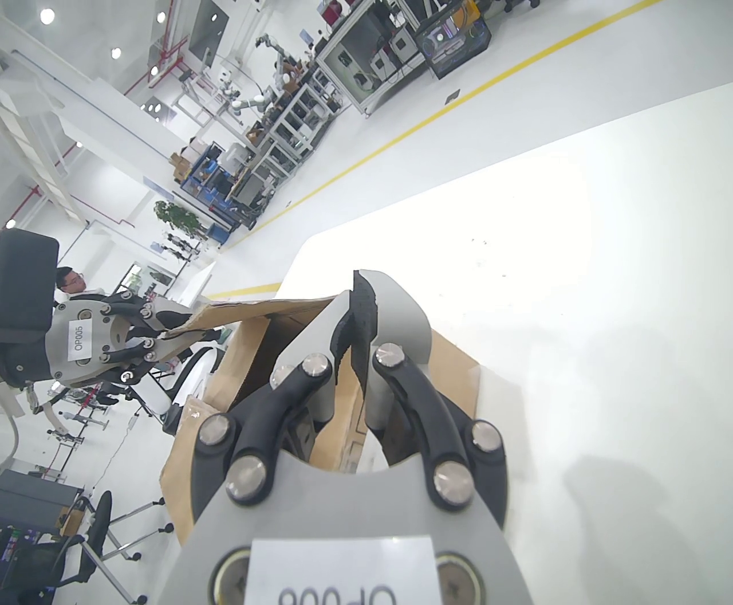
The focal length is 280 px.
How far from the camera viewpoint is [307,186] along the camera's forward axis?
372.3 centimetres

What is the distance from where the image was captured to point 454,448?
2.47 inches

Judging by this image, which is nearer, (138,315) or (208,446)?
(208,446)

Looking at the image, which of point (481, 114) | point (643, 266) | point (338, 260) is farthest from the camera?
point (481, 114)

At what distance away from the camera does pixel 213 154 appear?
483.8cm

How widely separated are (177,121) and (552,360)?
23.710ft

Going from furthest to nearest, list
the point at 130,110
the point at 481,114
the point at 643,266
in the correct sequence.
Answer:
1. the point at 130,110
2. the point at 481,114
3. the point at 643,266

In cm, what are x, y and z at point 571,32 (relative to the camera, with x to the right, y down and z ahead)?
(127.1, -153.6, 140.6)

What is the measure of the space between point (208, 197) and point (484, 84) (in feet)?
16.25

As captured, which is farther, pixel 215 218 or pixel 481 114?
pixel 215 218

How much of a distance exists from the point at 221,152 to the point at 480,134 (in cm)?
486.3

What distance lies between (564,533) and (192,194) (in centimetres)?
620.9

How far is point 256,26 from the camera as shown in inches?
175.37

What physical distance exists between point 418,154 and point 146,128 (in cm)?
543.3

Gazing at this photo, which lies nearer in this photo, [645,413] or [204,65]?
[645,413]

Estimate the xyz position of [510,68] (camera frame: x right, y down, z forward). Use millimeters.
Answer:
(1017, -1480, 1667)

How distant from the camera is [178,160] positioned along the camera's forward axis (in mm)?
4832

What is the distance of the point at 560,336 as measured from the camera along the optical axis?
0.792ft

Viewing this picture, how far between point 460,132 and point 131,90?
22.224 feet

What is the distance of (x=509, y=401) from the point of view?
0.805ft

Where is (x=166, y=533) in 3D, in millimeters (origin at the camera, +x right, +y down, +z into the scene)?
(-1347, 1707, 1821)

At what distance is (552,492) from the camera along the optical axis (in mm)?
190

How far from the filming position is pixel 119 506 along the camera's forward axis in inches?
104.17
